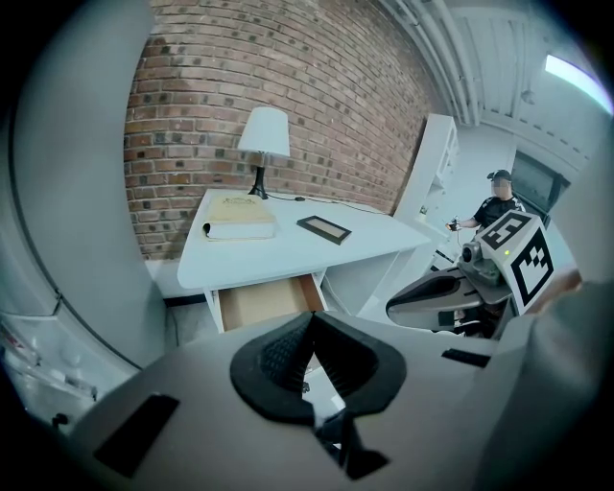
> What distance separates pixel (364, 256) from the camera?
0.394 metres.
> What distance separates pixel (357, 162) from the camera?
0.959 metres.
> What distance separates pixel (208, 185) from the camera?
0.579 metres.
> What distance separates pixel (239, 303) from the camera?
0.403 metres.
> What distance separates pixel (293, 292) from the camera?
0.504 metres.
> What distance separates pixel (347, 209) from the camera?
0.838 metres.
